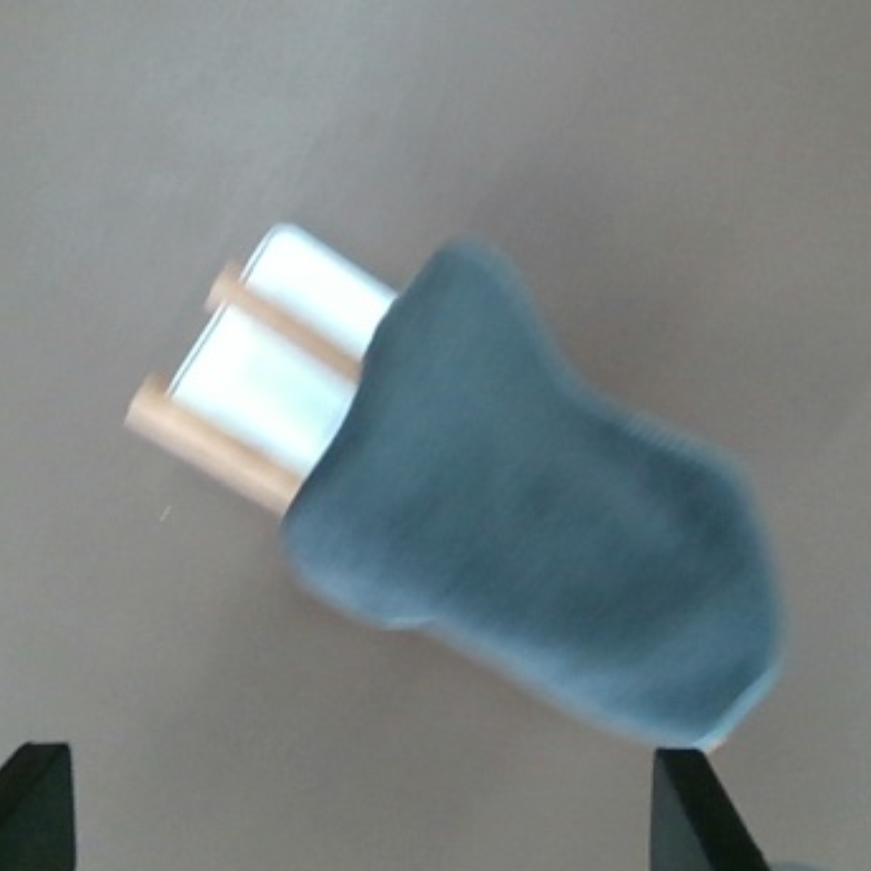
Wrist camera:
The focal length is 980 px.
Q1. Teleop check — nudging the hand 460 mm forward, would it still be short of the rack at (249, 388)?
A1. nope

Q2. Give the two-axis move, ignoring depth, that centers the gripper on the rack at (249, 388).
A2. 71 mm left, 41 mm up

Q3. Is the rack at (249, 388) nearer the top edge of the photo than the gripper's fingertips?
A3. yep

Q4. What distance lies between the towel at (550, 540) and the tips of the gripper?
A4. 183 mm

